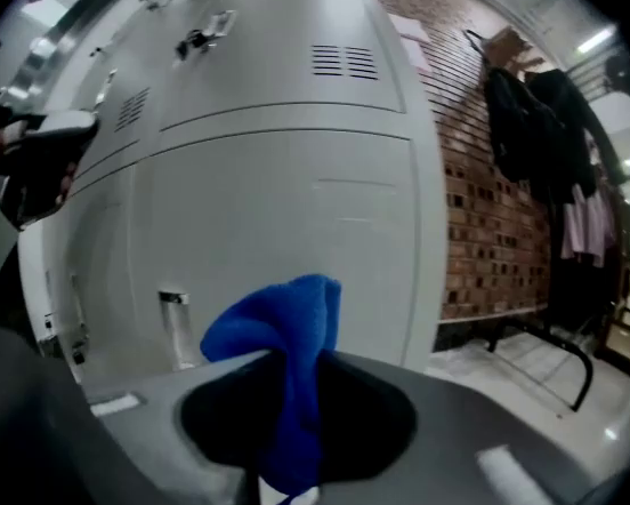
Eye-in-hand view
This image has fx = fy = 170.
Can you see the blue cloth?

Yes.

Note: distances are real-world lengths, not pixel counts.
I want to know how far pixel x=264, y=123 is from pixel x=289, y=226.

Pixel x=289, y=226 lies at a distance from pixel x=264, y=123 of about 3.9 inches.

Tell me: pixel x=363, y=302 or pixel x=427, y=383, which is nearer the camera?

Looking at pixel x=363, y=302 and pixel x=427, y=383, what sits nearer the lens is pixel x=427, y=383.

